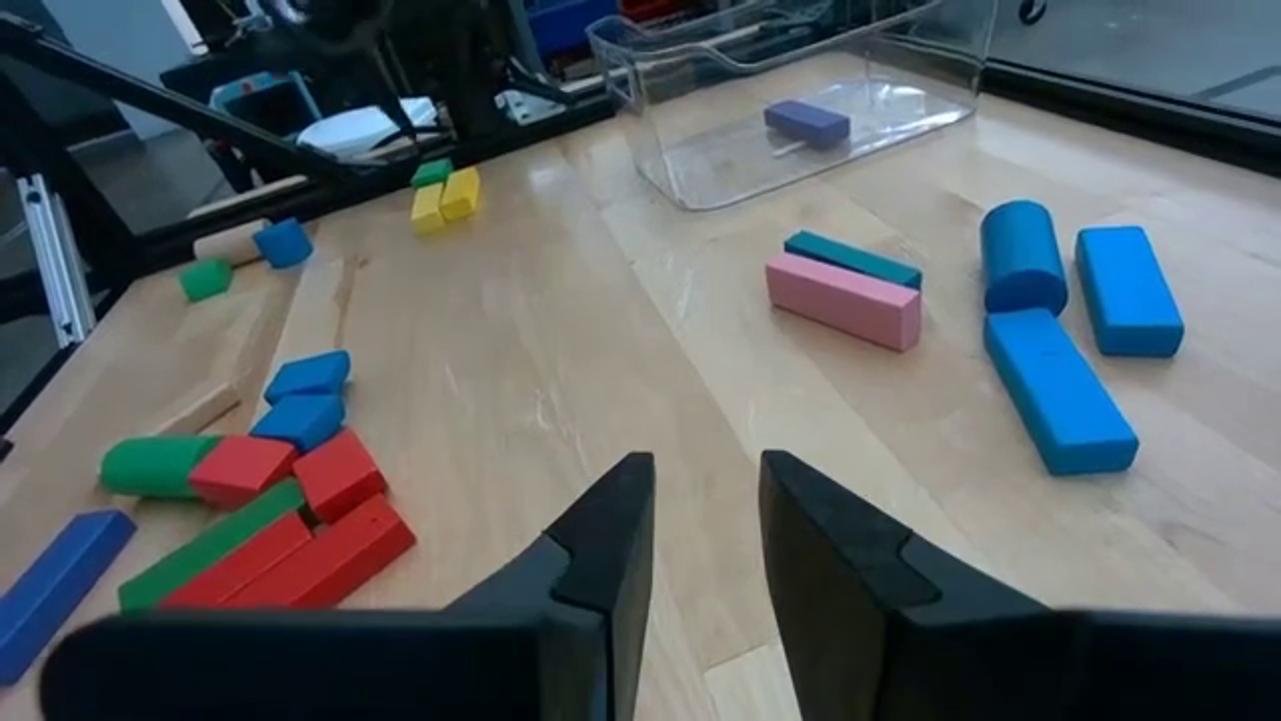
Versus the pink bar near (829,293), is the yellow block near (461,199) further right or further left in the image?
left

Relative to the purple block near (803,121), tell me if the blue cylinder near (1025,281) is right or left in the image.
right

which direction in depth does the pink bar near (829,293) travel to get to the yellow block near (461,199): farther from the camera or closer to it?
farther

